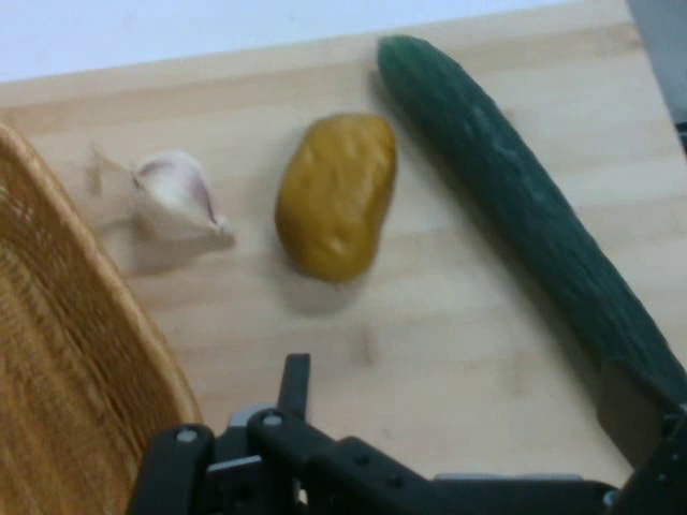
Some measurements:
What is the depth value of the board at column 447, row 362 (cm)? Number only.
33.9
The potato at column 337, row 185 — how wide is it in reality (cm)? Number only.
5.6
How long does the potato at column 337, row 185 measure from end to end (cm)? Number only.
8.9
